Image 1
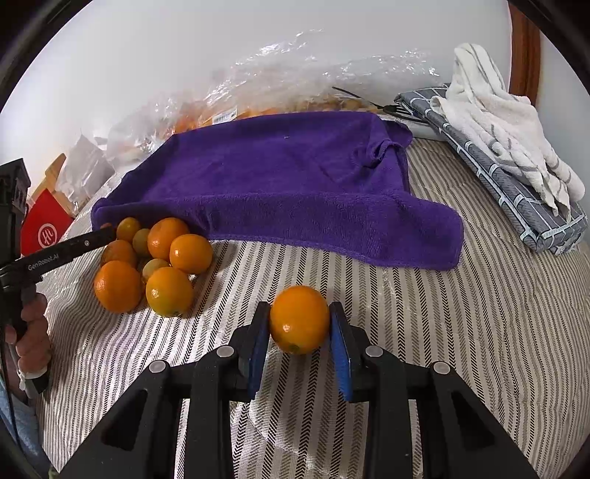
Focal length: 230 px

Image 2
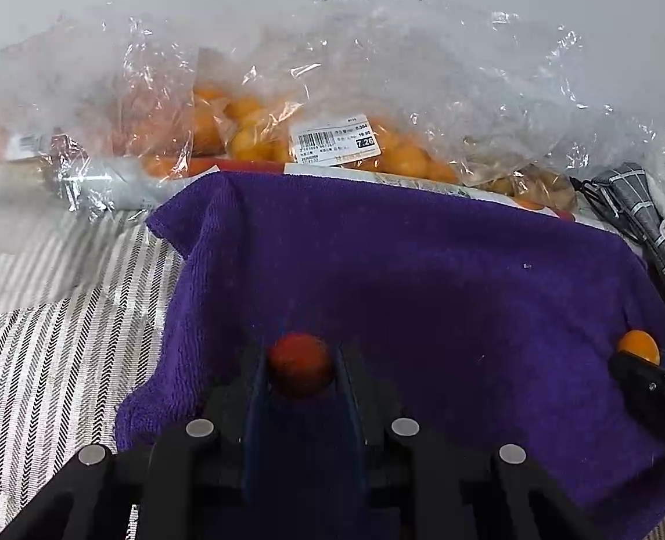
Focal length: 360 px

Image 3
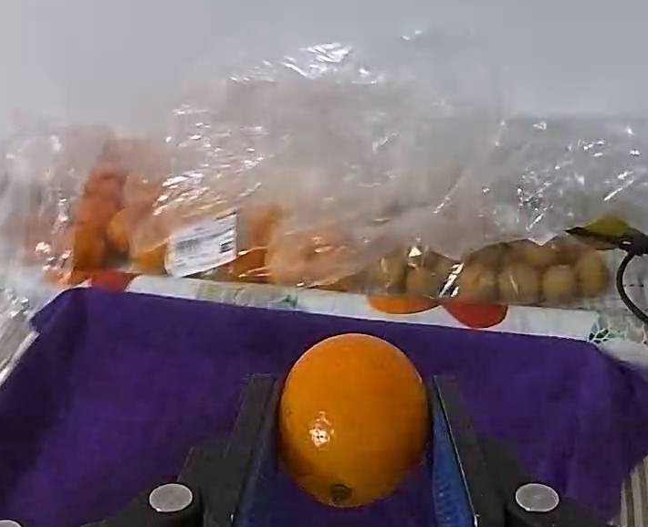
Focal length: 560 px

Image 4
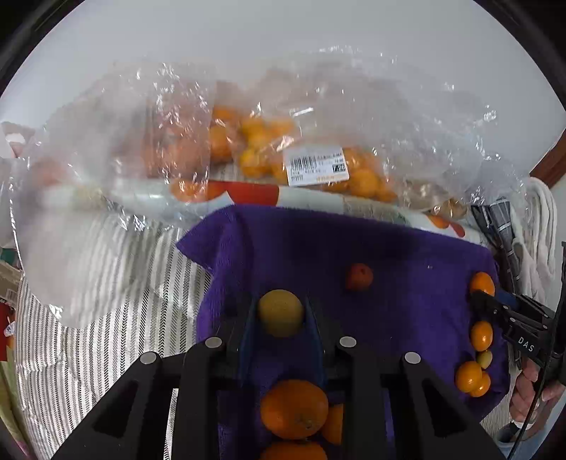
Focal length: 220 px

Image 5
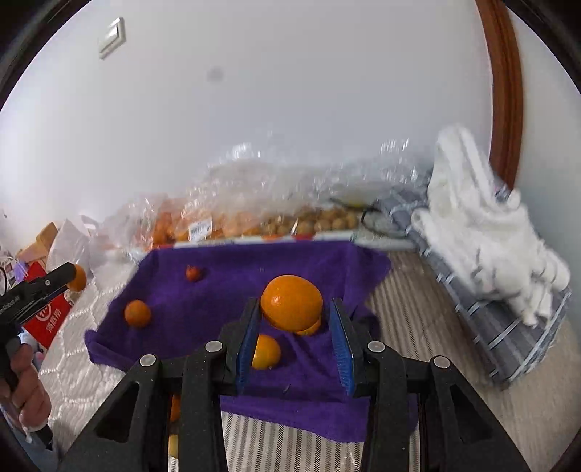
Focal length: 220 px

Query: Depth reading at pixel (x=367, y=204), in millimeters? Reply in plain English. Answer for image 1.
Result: Along the camera's viewing axis, pixel (x=367, y=204) is 131mm out.
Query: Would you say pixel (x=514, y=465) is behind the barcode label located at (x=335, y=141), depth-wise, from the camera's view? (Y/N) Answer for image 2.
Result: N
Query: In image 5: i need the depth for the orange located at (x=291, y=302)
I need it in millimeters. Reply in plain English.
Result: Relative to the camera, the orange located at (x=291, y=302) sits at a depth of 108mm.
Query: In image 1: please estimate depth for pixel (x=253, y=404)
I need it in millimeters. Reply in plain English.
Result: The distance from the camera to pixel (x=253, y=404) is 97mm.
